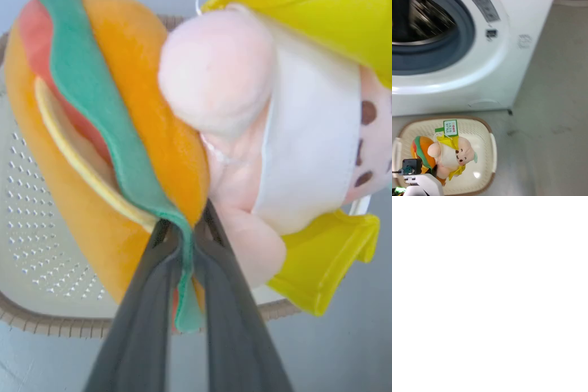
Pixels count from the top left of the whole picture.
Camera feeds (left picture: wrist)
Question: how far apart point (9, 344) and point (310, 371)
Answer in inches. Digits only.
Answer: 15.1

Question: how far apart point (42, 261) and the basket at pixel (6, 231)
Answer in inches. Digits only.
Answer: 1.8

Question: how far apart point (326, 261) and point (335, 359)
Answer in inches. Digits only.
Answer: 14.8

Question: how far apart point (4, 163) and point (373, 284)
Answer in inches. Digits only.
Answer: 19.4

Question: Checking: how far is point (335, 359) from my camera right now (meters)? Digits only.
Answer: 0.384

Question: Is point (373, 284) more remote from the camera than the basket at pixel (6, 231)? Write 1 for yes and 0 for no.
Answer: 1

